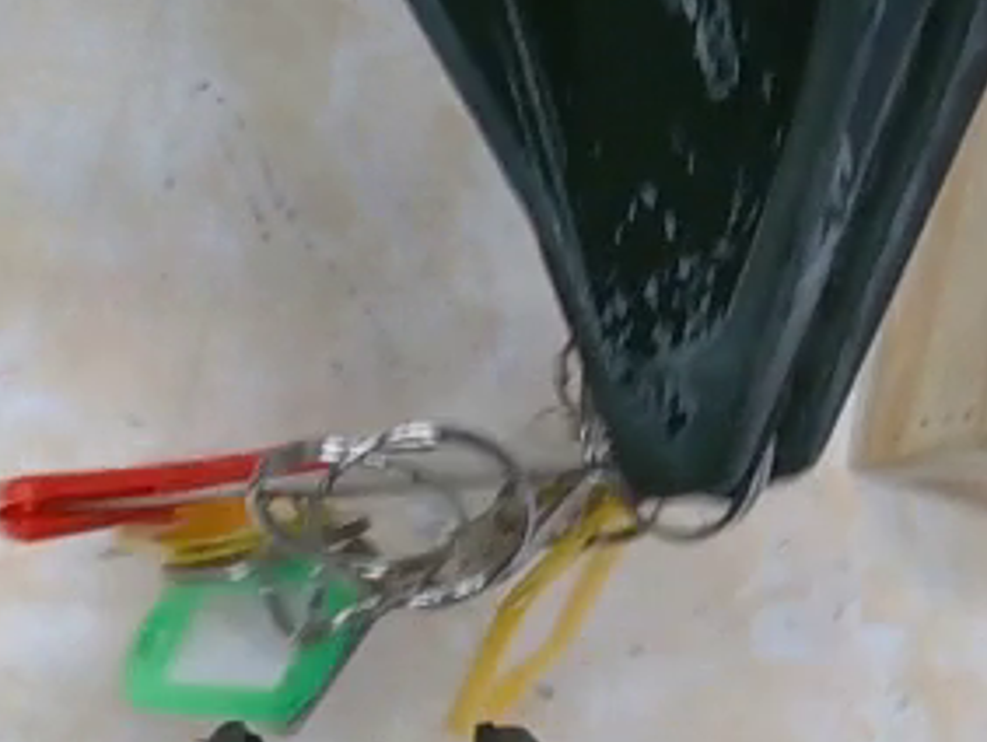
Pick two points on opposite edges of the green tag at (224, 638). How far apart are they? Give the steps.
True size ≈ 4.0 cm
Endpoints: (140, 626), (348, 656)
Size in the image = √((348 − 140)² + (656 − 626)²) = 210 px
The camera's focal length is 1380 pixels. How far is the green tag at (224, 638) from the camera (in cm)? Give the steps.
Distance from the camera = focal length × true size ÷ size in the image = 1380 × 4.0 ÷ 210 = 26.3 cm
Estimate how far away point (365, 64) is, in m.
0.284
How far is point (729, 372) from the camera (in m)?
0.113
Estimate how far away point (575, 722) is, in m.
0.290
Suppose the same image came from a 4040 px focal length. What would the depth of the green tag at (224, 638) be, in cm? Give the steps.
Distance from the camera = focal length × true size ÷ size in the image = 4040 × 4.0 ÷ 210 = 77.0 cm
